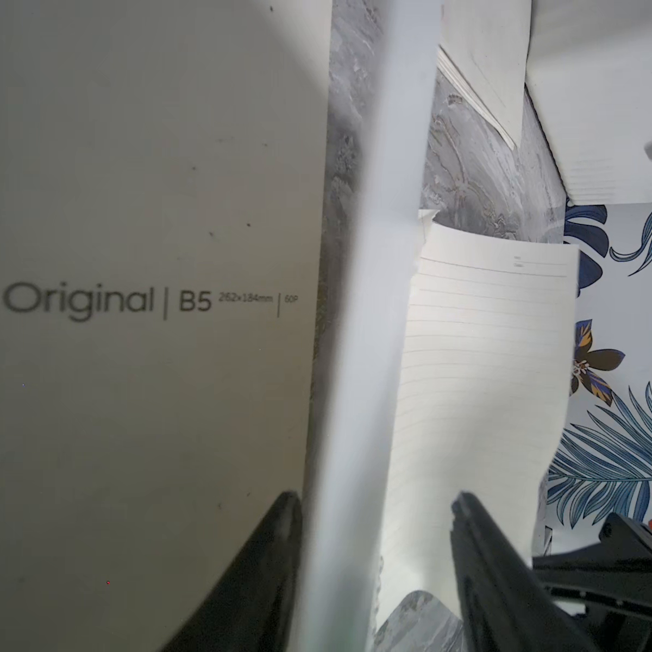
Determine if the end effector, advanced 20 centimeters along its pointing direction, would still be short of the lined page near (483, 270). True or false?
false
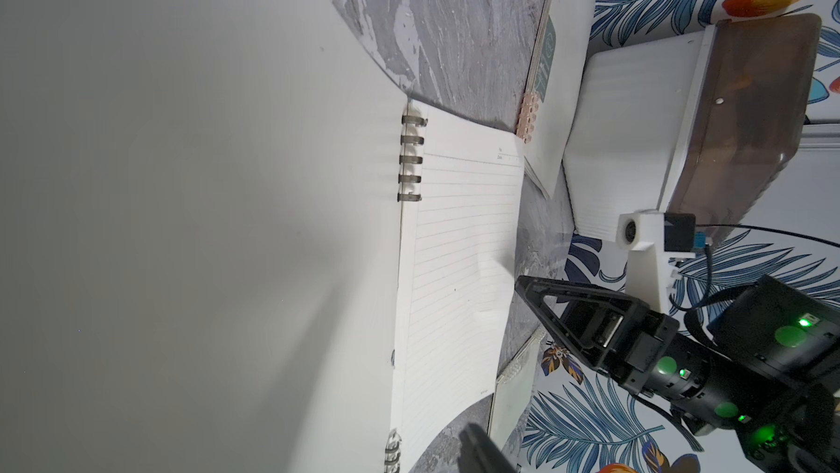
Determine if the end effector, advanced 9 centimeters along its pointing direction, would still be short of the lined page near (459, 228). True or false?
true
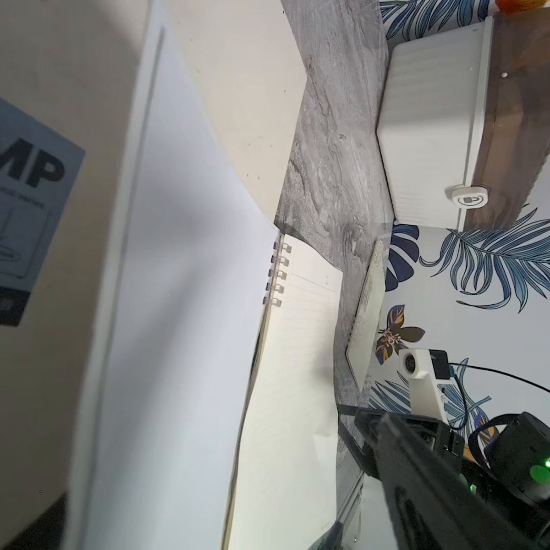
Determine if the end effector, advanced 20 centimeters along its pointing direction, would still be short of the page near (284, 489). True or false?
false
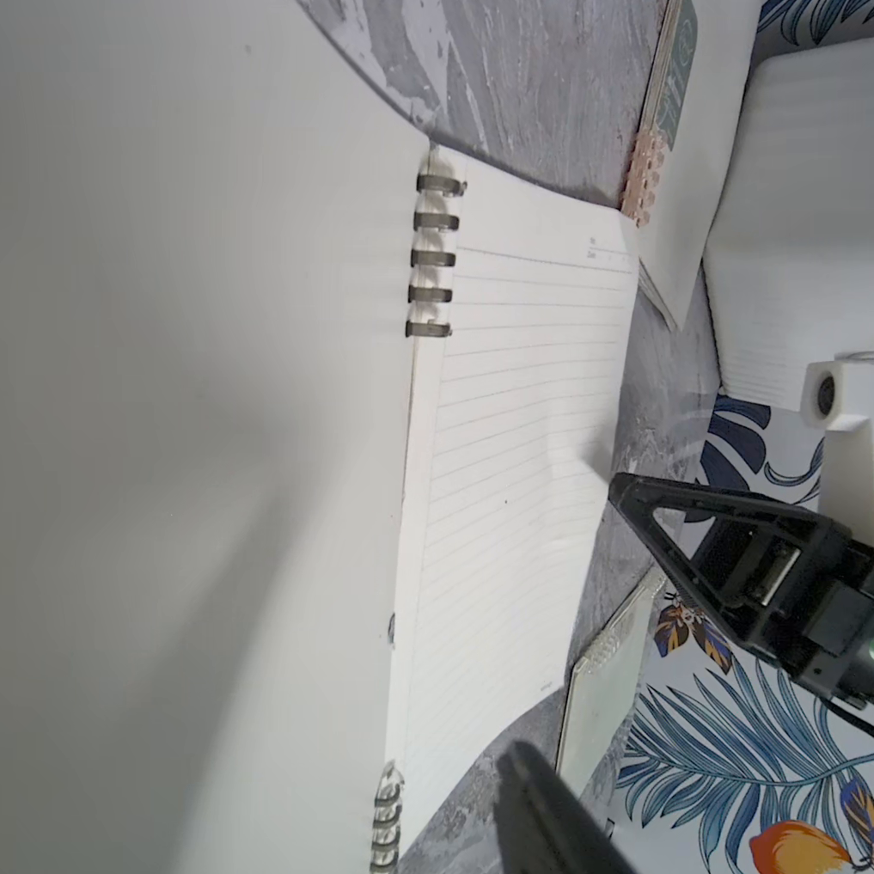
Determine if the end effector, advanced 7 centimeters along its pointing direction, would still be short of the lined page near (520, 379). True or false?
true
